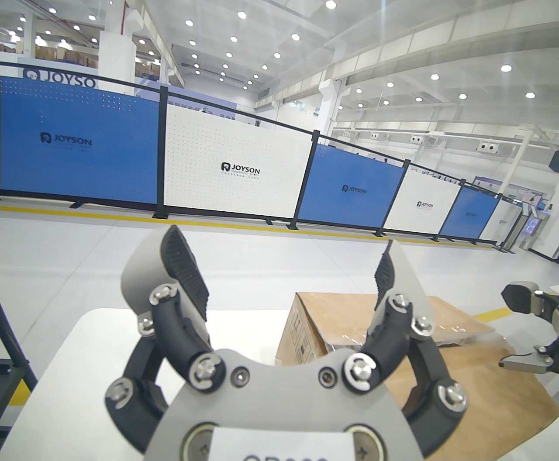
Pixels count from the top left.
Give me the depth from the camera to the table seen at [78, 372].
0.287 m
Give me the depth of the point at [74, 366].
0.292 m
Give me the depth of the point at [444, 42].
5.918 m
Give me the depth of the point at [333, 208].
2.769 m
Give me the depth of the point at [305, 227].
2.787 m
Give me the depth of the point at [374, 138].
8.966 m
